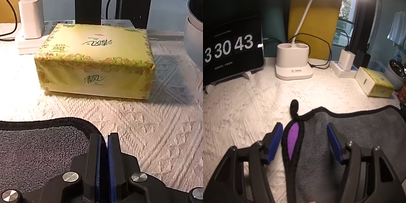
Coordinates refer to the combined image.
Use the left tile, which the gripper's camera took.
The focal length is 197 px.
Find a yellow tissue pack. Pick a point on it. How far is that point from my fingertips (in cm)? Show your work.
Where the fingertips would meet: at (104, 140), depth ≈ 12.9 cm
Yellow tissue pack: at (94, 60), depth ≈ 18.6 cm
Ahead = object depth - fingertip depth = 18.6 - 12.9 = 5.7 cm
Right of the fingertips ≈ -1.0 cm
Down from the fingertips ≈ -6.2 cm
Total distance = sqrt(ahead^2 + right^2 + down^2) = sqrt(5.7^2 + (-1.0)^2 + (-6.2)^2) = 8.5 cm
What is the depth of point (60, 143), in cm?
16.0
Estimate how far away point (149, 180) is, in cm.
7.5
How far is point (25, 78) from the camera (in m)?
0.24
